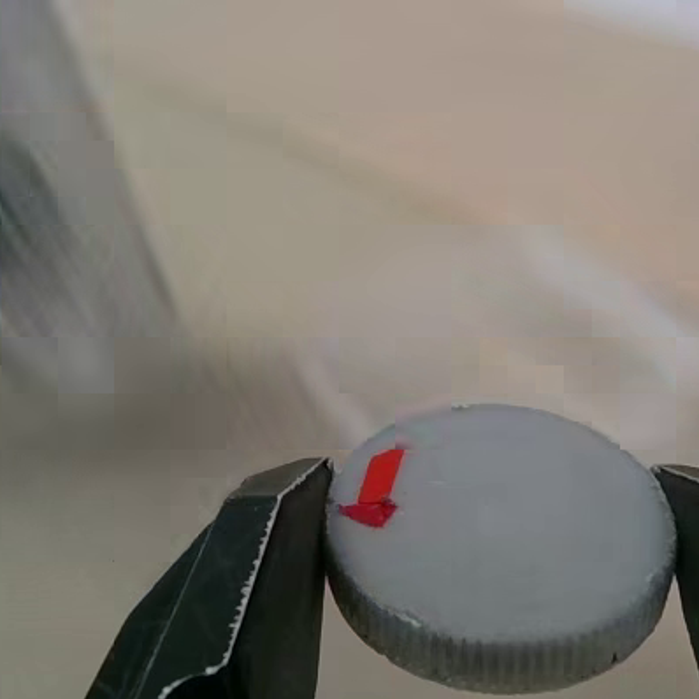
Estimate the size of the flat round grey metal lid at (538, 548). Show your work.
Actual size ~ 4.5 cm
Opposite edges: (327, 548), (675, 548)
Size in the image = 675 - 327 = 348 px
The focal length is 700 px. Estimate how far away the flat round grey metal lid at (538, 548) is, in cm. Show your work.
Depth = focal length * actual size / size in the image = 700 * 4.5 / 348 = 9.1 cm
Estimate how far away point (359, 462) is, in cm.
10.3
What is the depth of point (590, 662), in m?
0.080
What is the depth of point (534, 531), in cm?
9.1
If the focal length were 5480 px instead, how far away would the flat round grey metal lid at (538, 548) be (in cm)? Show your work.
Depth = focal length * actual size / size in the image = 5480 * 4.5 / 348 = 70.9 cm
